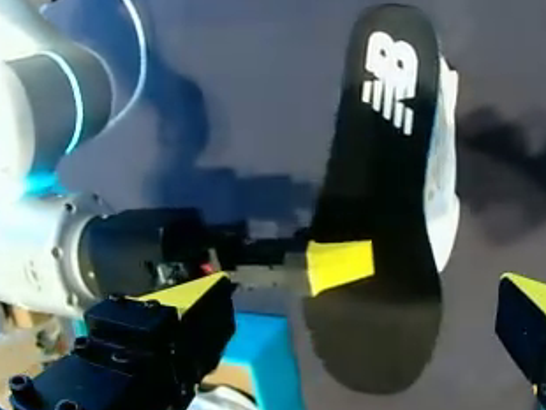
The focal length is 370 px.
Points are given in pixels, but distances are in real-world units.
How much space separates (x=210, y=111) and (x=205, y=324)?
1.670ft

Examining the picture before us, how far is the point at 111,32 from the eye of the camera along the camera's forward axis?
0.640 m

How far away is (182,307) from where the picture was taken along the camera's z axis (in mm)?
90

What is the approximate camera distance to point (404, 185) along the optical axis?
0.653 feet

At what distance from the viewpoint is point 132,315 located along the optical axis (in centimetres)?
8.0

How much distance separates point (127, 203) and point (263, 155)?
0.300 metres

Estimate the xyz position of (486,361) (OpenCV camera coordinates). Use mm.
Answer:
(301, 255, 465)

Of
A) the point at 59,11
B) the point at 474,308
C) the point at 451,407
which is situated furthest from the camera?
the point at 59,11

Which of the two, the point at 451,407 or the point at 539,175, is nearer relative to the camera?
the point at 539,175

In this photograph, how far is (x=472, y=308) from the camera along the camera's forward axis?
18.15 inches

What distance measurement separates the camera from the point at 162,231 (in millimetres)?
214

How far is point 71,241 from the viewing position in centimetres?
22.9

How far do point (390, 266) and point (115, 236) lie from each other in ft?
0.562

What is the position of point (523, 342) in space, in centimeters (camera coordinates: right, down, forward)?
(5.8, 3.8, 7.3)

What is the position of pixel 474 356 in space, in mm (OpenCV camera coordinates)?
(282, 243, 470)

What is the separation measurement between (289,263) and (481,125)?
359 millimetres

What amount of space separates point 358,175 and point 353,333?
0.104m

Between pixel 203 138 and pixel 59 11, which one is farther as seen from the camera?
pixel 59 11

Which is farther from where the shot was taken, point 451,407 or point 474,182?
point 451,407

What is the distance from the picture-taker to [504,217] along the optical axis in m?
0.425

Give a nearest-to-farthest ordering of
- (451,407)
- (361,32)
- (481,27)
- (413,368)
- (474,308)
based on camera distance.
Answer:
(361,32)
(413,368)
(481,27)
(474,308)
(451,407)

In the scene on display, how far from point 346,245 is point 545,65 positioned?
0.402m

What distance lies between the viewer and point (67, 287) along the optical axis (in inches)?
8.92
